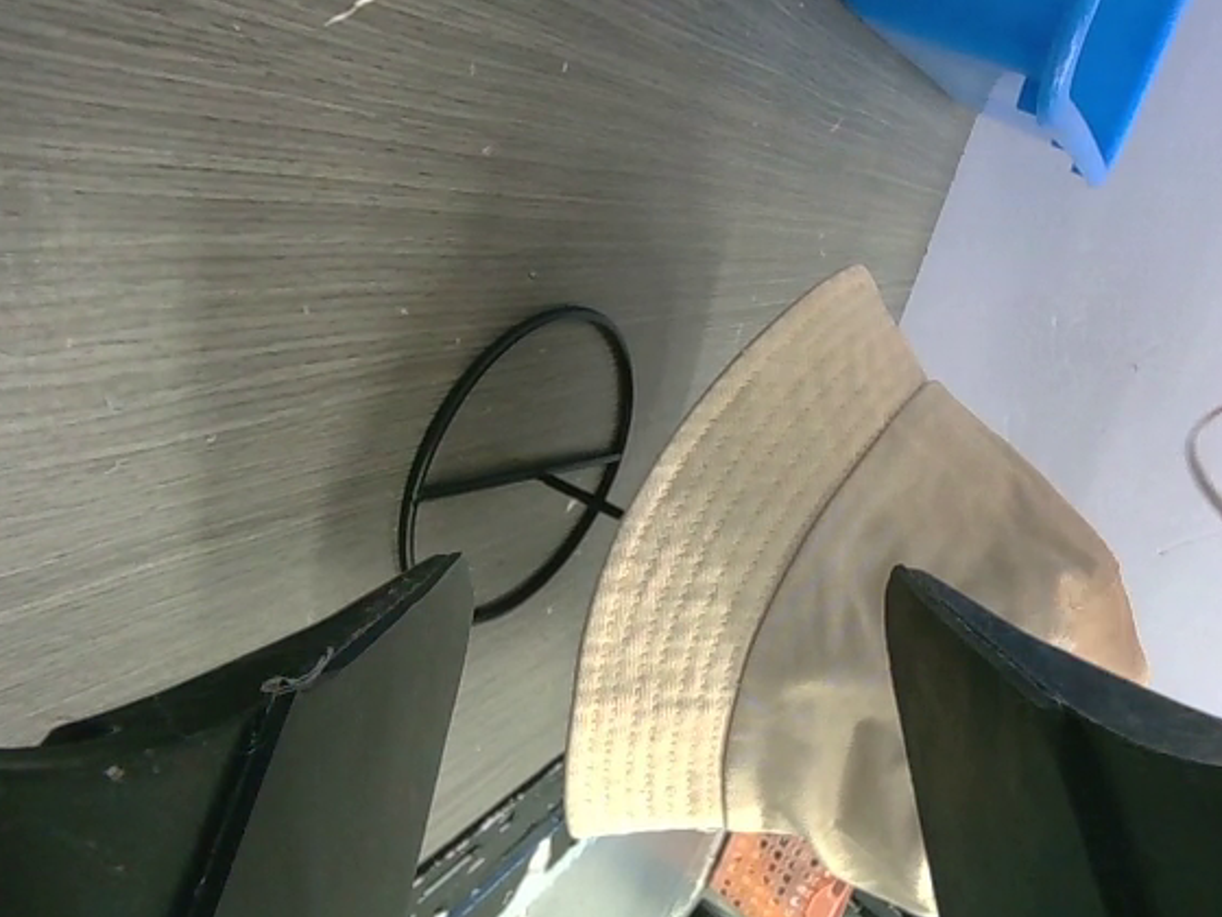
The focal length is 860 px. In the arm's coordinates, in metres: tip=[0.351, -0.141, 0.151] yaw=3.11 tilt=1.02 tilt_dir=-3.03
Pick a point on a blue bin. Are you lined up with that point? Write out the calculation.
Blue bin: pixel (1044, 38)
Where the gripper would land, going straight down: (178, 323)
Gap right in the picture ≈ 0.324 m
Gap up in the picture ≈ 0.004 m
Picture right, in the arm's axes = (cos(yaw), sin(yaw)) = (cos(3.11), sin(3.11)) = (-1.000, 0.032)
Picture up, in the arm's axes = (-sin(yaw), cos(yaw)) = (-0.032, -1.000)
Move = gap right * picture right + gap up * picture up = 0.324 * (-1.000, 0.032) + 0.004 * (-0.032, -1.000) = (-0.324, 0.006) m
Goal = tip + move = (0.351, -0.141) + (-0.324, 0.006) = (0.027, -0.135) m
Length of the move = sqrt((-0.324)^2 + 0.006^2) = 0.324 m
Lined up (within 0.02 m)? 0.324 >= 0.02, so no
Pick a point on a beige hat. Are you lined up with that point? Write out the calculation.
Beige hat: pixel (825, 468)
Where the gripper would land, going straight down: (178, 323)
Gap right in the picture ≈ 0.099 m
Gap up in the picture ≈ -0.059 m
Picture right, in the arm's axes = (cos(yaw), sin(yaw)) = (cos(3.11), sin(3.11)) = (-1.000, 0.032)
Picture up, in the arm's axes = (-sin(yaw), cos(yaw)) = (-0.032, -1.000)
Move = gap right * picture right + gap up * picture up = 0.099 * (-1.000, 0.032) + (-0.059) * (-0.032, -1.000) = (-0.097, 0.062) m
Goal = tip + move = (0.351, -0.141) + (-0.097, 0.062) = (0.254, -0.079) m
Length of the move = sqrt((-0.097)^2 + 0.062^2) = 0.115 m
Lined up (within 0.02 m)? 0.115 >= 0.02, so no
